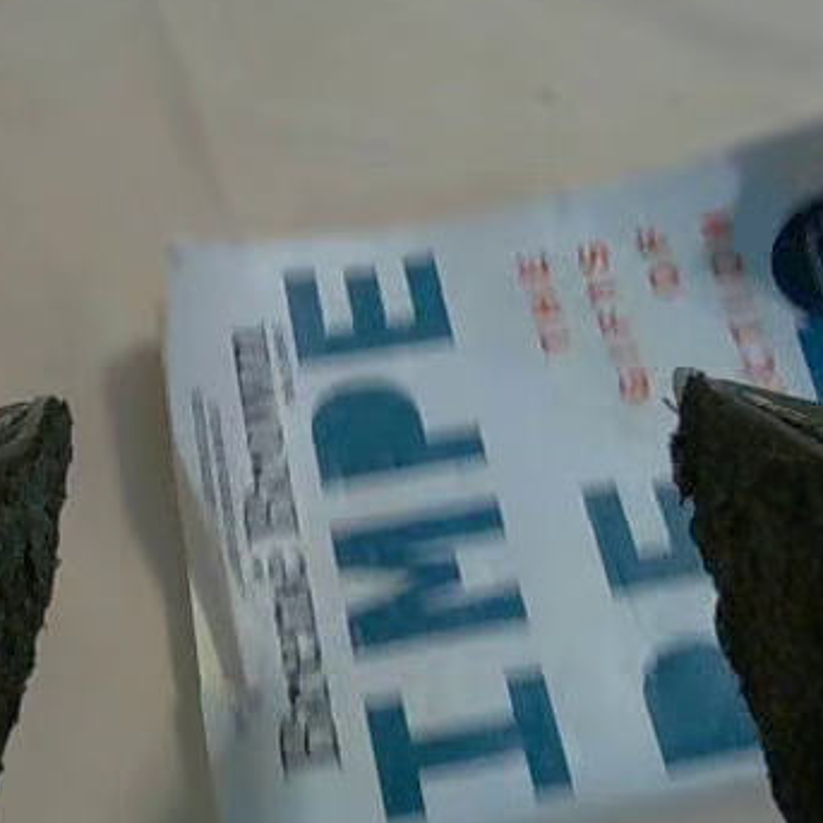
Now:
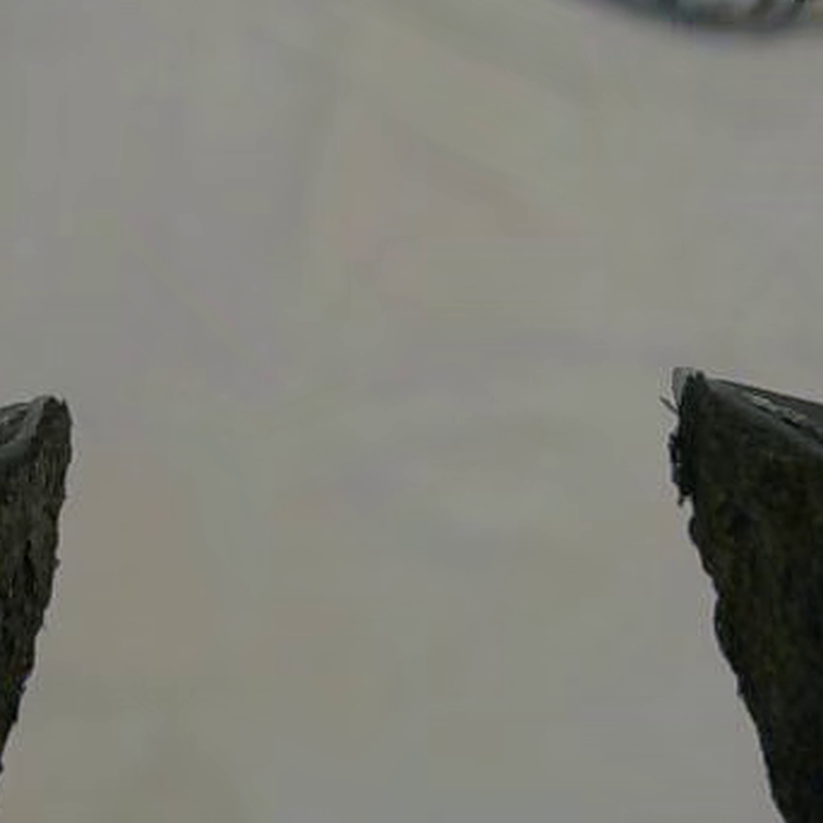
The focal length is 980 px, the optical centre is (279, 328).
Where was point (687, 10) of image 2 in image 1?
out of view
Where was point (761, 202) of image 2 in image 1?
out of view
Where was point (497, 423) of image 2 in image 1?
out of view
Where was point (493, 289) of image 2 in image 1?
out of view
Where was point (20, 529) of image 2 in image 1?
on the gripper
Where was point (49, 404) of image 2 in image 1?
on the gripper
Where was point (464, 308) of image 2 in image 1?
out of view
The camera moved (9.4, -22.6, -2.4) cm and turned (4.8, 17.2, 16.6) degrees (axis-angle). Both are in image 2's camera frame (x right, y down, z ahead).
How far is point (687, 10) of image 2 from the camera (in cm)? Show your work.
In image 1: out of view, so can't triangulate
Estimated depth ≈ 65.9 cm
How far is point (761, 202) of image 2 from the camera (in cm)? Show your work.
In image 1: out of view, so can't triangulate
Estimated depth ≈ 53.8 cm
